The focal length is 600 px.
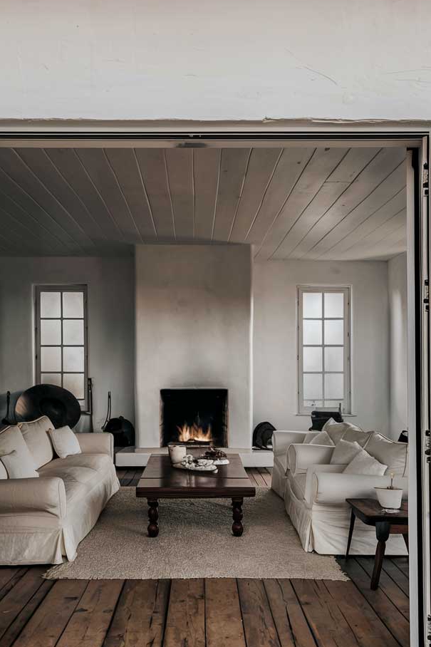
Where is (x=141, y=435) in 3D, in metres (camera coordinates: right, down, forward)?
(-0.95, 1.42, 7.61)

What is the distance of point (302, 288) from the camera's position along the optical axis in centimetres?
858

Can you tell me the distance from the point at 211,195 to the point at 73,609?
357 centimetres

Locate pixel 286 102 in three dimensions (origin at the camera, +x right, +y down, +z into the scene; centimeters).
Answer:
(29, -92, 257)

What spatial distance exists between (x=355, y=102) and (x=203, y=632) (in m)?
2.56

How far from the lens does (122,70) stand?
254 cm

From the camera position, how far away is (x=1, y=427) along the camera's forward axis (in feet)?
26.2

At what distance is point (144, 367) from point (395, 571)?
4.42m

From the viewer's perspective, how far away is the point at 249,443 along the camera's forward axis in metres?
7.69

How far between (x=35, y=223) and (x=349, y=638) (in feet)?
16.5

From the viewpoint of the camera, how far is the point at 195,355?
770 centimetres

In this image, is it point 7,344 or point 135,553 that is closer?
point 135,553

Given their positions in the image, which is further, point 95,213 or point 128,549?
point 95,213

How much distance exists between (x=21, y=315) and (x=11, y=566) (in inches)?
191

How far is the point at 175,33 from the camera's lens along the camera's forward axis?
101 inches

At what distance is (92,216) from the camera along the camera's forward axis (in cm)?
609

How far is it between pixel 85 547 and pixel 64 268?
4.83 m

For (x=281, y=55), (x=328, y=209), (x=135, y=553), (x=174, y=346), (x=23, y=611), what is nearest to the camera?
(x=281, y=55)

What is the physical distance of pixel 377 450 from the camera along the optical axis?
4560 mm

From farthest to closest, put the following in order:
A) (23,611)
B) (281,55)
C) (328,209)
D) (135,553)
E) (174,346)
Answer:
(174,346) → (328,209) → (135,553) → (23,611) → (281,55)

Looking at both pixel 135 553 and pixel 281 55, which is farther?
pixel 135 553

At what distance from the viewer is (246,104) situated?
257cm

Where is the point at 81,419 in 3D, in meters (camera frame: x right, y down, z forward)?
(-1.84, 1.32, 8.17)
